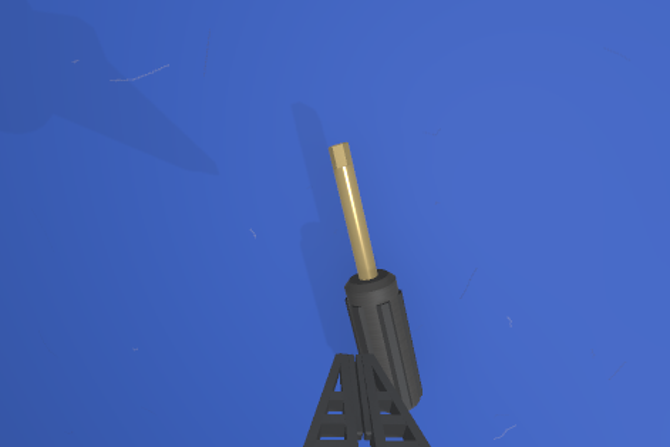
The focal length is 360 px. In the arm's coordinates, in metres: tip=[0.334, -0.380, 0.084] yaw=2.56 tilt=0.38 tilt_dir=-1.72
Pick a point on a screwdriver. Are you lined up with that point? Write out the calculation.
Screwdriver: pixel (374, 293)
Going straight down, the gripper lands at: (357, 312)
Offset right in the picture ≈ 0.007 m
Offset up in the picture ≈ 0.011 m
Picture right, in the arm's axes = (cos(yaw), sin(yaw)) = (cos(2.56), sin(2.56)) = (-0.836, 0.549)
Picture up, in the arm's axes = (-sin(yaw), cos(yaw)) = (-0.549, -0.836)
Move = offset right × picture right + offset up × picture up = 0.007 × (-0.836, 0.549) + 0.011 × (-0.549, -0.836) = (-0.012, -0.005) m
Goal = tip + move = (0.334, -0.380) + (-0.012, -0.005) = (0.322, -0.385) m
Length of the move = √((-0.012)² + (-0.005)²) = 0.013 m
Lined up (within 0.02 m)? 0.013 < 0.02, so yes
